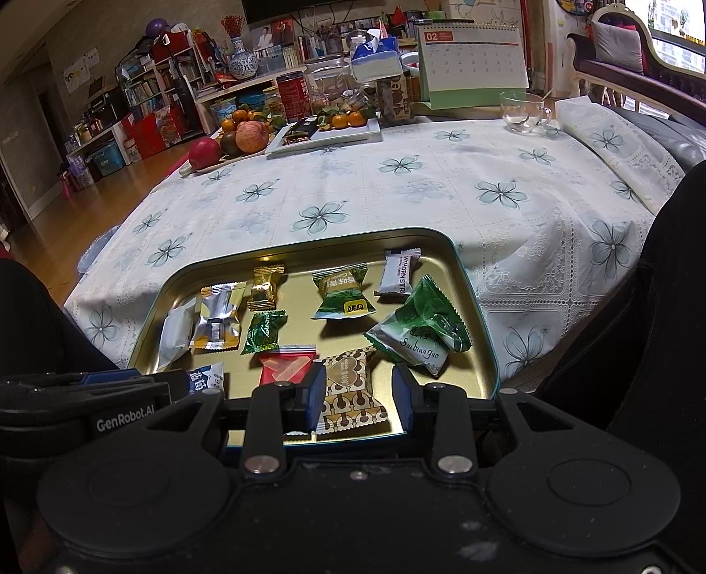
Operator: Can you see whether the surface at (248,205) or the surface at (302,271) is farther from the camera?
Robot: surface at (248,205)
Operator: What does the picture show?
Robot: A black gripper is held over a gold tray of wrapped snacks, in front of a table with a floral cloth, fruit and a desk calendar in a living room.
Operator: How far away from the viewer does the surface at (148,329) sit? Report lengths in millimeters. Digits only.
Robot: 281
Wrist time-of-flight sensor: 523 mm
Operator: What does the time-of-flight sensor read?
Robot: 523 mm
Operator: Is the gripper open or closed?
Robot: Open
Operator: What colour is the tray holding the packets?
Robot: Gold
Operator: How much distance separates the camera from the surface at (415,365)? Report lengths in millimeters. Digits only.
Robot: 235
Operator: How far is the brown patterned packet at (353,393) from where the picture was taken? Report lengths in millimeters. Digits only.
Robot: 209
